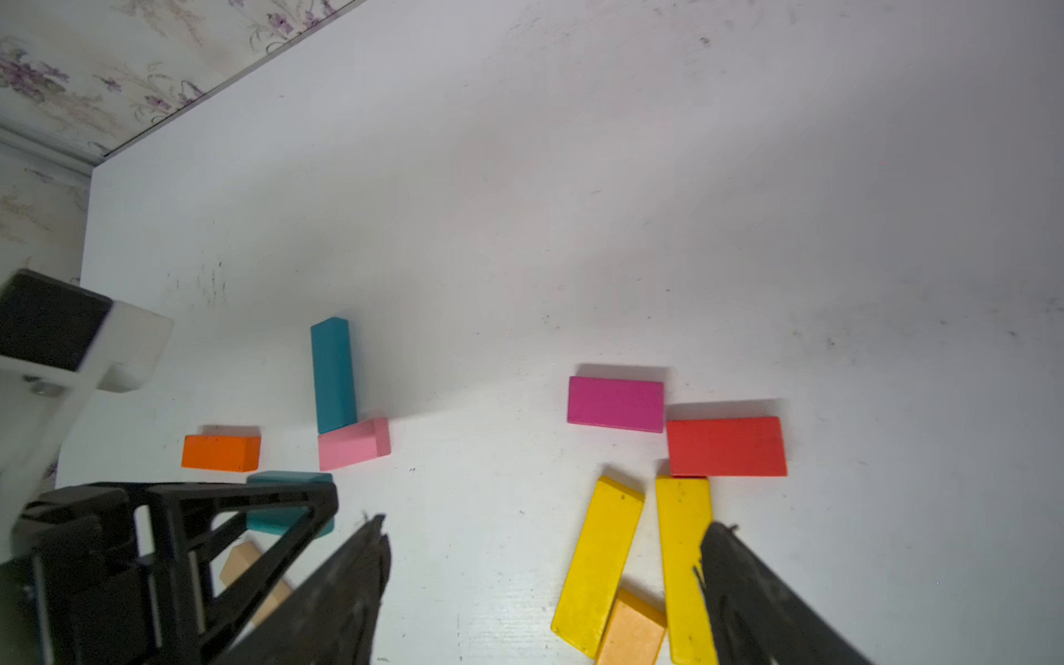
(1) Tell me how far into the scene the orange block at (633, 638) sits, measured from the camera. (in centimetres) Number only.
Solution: 21.4
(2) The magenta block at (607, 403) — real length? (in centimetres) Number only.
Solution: 5.8
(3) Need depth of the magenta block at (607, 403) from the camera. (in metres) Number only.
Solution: 0.235
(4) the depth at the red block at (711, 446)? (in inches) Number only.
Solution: 8.5
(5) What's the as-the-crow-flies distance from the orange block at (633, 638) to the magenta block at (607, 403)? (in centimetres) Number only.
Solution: 12.5
